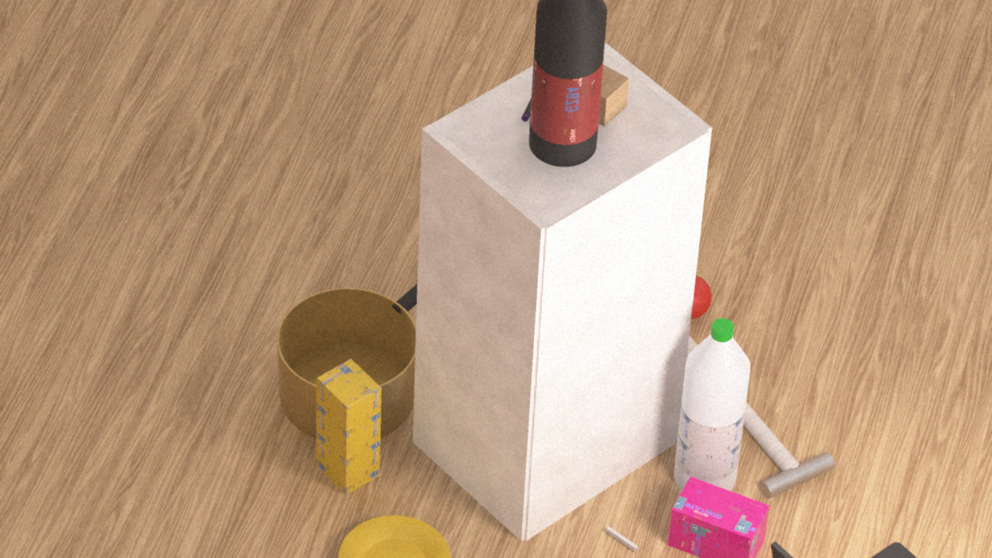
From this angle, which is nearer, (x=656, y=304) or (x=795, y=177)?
(x=656, y=304)

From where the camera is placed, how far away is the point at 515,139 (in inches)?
188.05

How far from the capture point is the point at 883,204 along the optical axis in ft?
18.345

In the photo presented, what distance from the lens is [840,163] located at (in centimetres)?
564.8

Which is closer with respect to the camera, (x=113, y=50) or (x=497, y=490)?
(x=497, y=490)

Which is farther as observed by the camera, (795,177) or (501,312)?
(795,177)

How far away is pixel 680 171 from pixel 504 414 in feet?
1.403

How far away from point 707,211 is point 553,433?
69.8 cm

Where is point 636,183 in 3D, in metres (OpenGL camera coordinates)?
(0.181, 0.123, -4.750)

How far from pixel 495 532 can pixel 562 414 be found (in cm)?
24.3

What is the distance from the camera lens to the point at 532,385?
192.14 inches

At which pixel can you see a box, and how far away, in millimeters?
[717,522], 5047 millimeters

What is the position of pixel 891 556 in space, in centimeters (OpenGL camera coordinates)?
(54.6, -38.3, -510.3)

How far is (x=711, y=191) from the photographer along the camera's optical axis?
18.362 feet

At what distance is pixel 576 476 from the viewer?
510.4 centimetres

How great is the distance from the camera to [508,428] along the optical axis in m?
4.987

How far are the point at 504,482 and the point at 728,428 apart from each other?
1.033 ft

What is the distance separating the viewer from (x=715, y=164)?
5.637m
